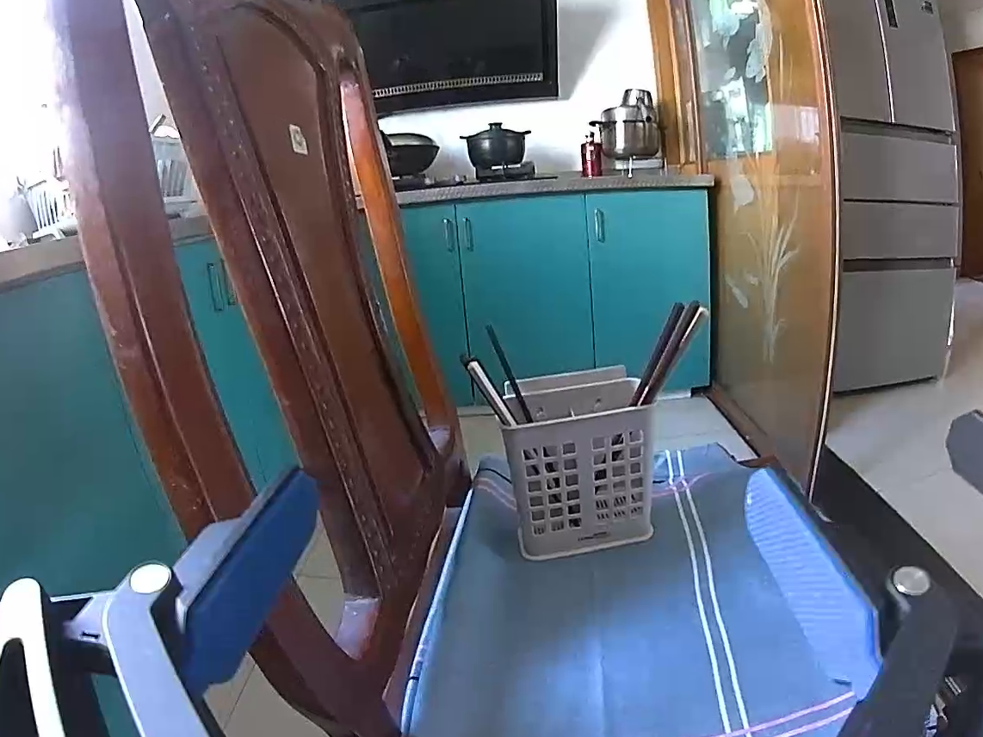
What's the actual width across the white utensil basket at column 584, row 459? I need it in centimetres.
approx. 13.5 centimetres
Can you measure the white utensil basket at column 584, row 459 to the blue towel at column 640, row 704? I need it in centimetres.
approx. 23.0 centimetres
Need the farther of the white utensil basket at column 584, row 459 and the blue towel at column 640, row 704 from the camera.
the white utensil basket
